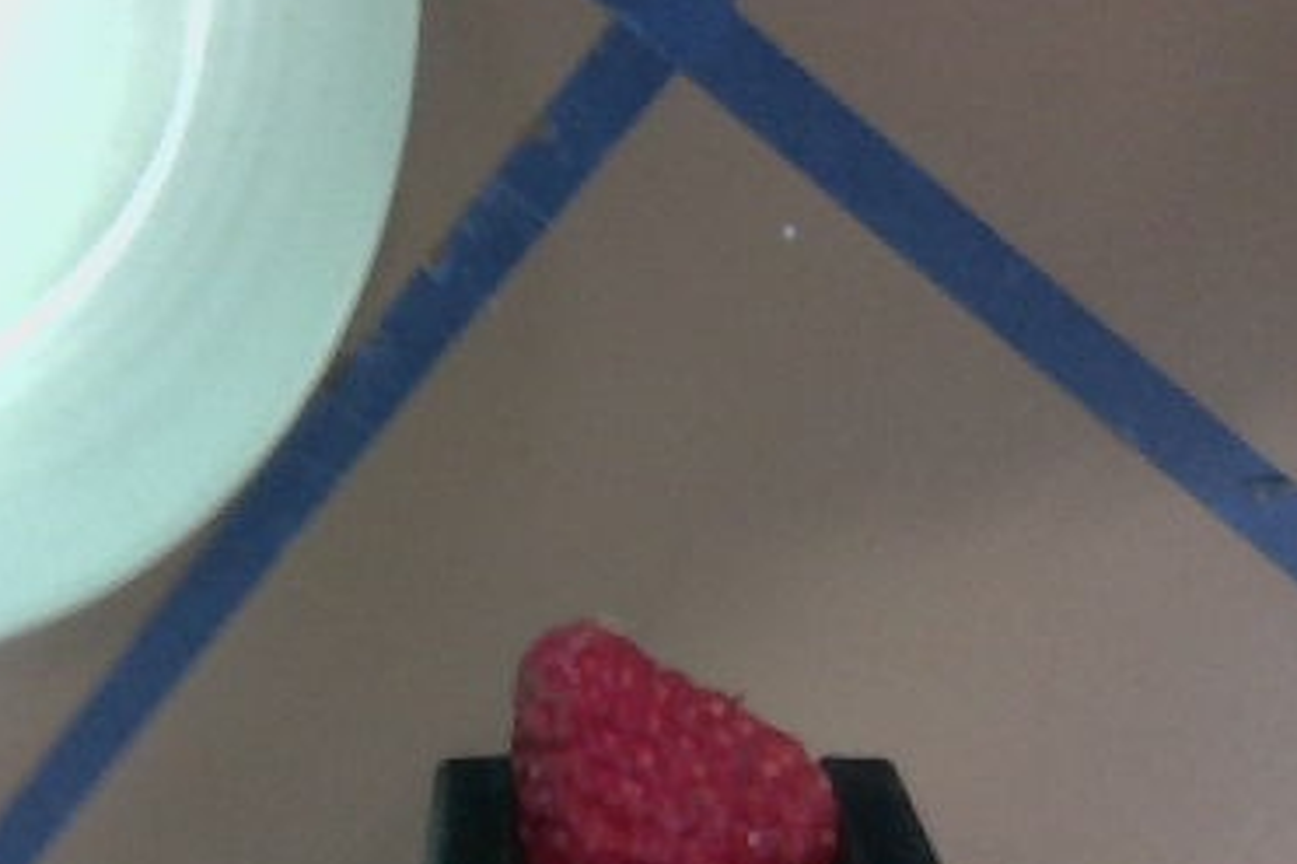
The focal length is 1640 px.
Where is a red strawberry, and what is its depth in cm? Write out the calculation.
Position in the image: (676, 820)
Edges: (522, 832), (833, 832)
Size in the image = 833 - 522 = 311 px
Physical size ~ 2.6 cm
Depth = focal length * physical size / size in the image = 1640 * 2.6 / 311 = 13.7 cm
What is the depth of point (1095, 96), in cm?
19.6
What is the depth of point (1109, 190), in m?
0.201
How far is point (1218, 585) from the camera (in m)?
0.225
